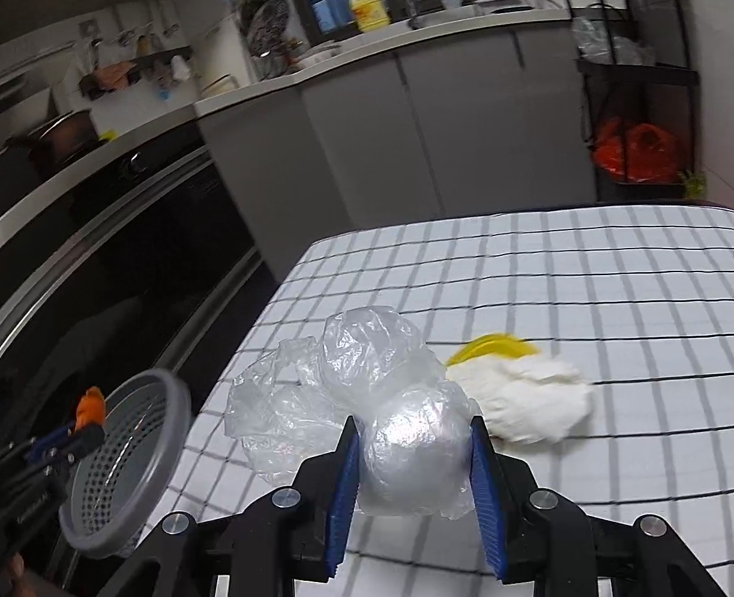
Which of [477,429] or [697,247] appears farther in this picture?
[697,247]

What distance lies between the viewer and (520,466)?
82mm

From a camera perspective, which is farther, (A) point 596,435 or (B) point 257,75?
(B) point 257,75

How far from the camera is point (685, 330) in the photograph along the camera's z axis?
0.221m

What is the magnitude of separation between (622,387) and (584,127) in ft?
3.283

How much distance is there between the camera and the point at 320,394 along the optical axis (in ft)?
0.445

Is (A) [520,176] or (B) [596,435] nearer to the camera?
(B) [596,435]

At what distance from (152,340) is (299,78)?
0.941 metres

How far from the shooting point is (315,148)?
3.947ft

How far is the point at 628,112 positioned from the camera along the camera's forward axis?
2.558 feet

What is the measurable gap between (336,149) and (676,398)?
4.077 feet

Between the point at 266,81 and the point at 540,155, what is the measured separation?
0.860 metres

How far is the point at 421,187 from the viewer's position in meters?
1.216

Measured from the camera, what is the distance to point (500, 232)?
43.4cm

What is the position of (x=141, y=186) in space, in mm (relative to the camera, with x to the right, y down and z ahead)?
(-455, -235, 619)

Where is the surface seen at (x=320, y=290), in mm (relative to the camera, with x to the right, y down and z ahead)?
(-60, -11, 479)

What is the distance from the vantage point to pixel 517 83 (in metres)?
0.888
